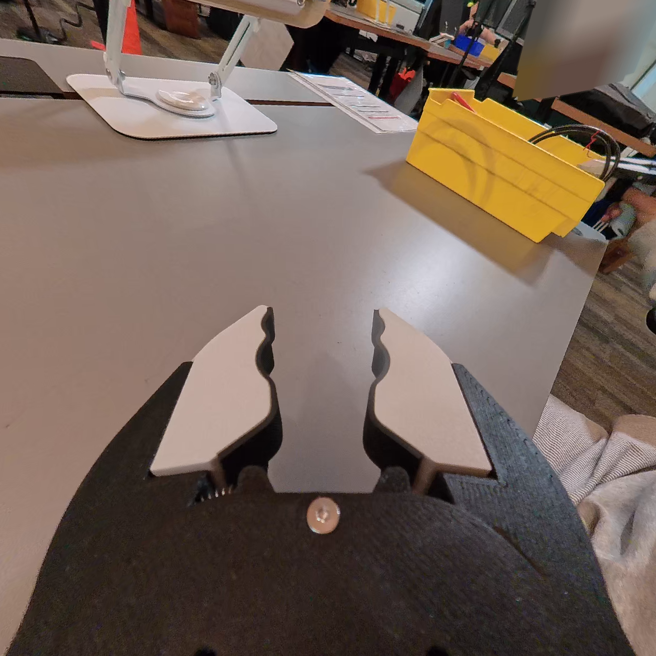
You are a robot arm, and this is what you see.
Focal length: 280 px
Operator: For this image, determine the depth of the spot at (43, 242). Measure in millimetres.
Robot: About 199 mm from the camera.
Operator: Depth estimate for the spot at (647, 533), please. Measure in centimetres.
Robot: Looks like 19.7 cm.
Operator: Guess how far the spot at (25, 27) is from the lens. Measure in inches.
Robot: About 81.8 in.
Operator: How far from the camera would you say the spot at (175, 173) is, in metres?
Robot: 0.292 m, roughly.
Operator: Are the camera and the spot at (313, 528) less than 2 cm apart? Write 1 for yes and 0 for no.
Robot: 0
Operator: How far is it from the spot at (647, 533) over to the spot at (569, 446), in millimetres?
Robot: It comes to 111 mm.
